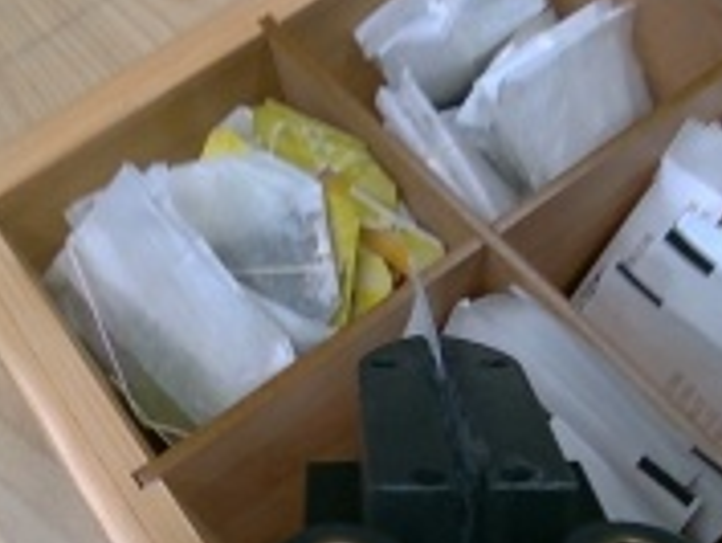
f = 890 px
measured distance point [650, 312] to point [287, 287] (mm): 66
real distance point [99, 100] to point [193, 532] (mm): 93
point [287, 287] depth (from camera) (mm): 170
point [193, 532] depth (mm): 131
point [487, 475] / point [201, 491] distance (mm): 78
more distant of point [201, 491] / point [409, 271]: point [409, 271]
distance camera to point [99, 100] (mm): 182
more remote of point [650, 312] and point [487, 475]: point [650, 312]
